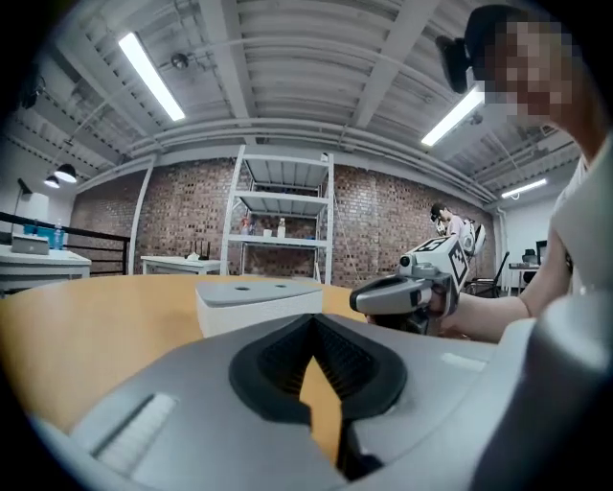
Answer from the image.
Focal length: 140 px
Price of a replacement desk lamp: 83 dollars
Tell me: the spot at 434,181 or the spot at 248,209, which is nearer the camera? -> The spot at 248,209.
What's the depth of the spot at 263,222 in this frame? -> Roughly 1.88m.
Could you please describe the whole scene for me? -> This is a wide, fisheye view of a workshop-like room with a brick wall, a white ceiling with pipes and bright strip lights. A grey and black gripper is in the foreground over a round wooden-coloured table, where a white box-shaped object with a grey top sits. A person on the right holds another grey device, and someone else is in the background.
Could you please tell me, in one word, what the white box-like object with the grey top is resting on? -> Table
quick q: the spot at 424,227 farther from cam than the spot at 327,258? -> Yep.
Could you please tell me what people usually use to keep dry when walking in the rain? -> An umbrella or raincoat
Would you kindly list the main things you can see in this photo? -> I can see a gripper, a round table, a white box-like object with a grey top, a hand-held grey device, metal shelves, a brick wall, ceiling lights, side tables and two people.
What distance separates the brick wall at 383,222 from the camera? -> Roughly 2.12m.
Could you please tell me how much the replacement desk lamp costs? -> The replacement desk lamp costs 83 dollars.
